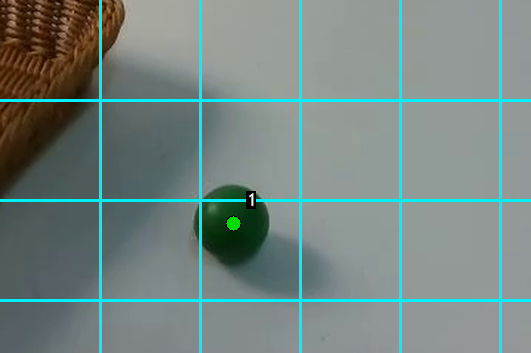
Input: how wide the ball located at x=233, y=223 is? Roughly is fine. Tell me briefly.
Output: Something like 44 millimeters.
